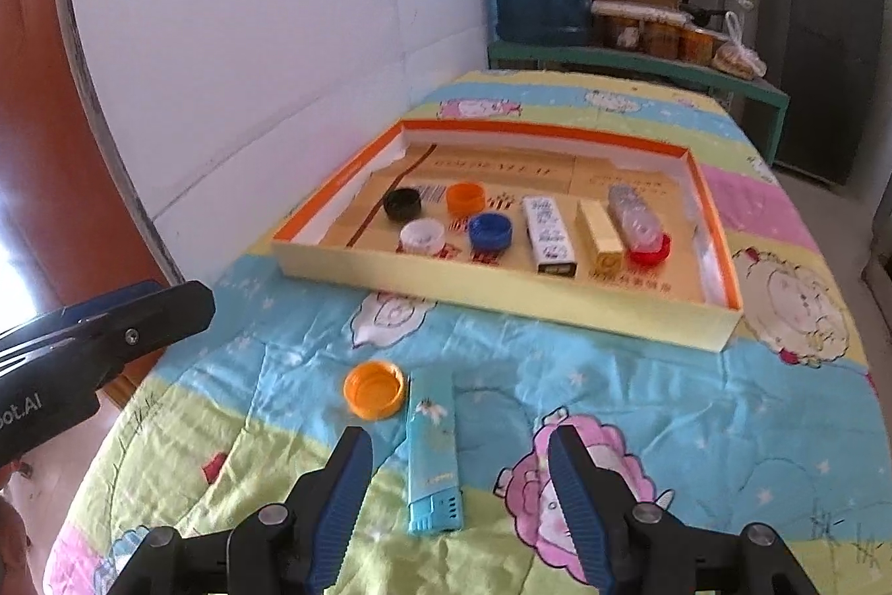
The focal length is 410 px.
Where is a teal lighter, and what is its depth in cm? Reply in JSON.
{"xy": [436, 504], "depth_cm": 15.7}
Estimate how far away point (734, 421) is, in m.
0.174
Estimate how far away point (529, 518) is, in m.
0.157
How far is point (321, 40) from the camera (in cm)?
33.0
